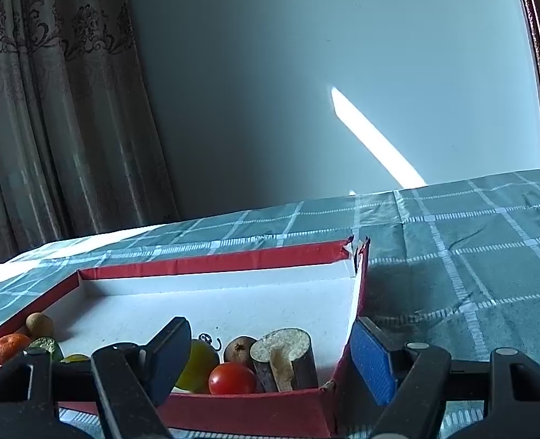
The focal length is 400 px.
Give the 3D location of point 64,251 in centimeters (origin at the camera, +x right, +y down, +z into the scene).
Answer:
(-38.2, 5.7, 68.9)

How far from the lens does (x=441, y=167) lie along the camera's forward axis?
3.311 ft

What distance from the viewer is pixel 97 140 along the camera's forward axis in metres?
1.237

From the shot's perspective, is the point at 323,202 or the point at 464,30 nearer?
the point at 323,202

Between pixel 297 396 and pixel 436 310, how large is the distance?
0.146m

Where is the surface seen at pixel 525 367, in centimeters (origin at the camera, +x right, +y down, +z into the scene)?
(5.6, 3.2, 7.2)

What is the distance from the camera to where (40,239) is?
964 millimetres

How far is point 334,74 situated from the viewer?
1.070 meters

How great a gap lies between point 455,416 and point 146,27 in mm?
1476

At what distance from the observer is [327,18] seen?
1.026m

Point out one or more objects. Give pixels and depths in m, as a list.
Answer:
- red tomato (233, 378): 0.220 m

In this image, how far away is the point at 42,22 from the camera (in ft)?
3.143

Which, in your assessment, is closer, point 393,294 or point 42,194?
point 393,294

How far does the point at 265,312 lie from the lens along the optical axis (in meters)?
0.329

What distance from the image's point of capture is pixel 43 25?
962 millimetres

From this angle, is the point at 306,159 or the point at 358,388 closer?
the point at 358,388

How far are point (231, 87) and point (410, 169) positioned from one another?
0.600 metres

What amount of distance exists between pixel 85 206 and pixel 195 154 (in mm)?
425
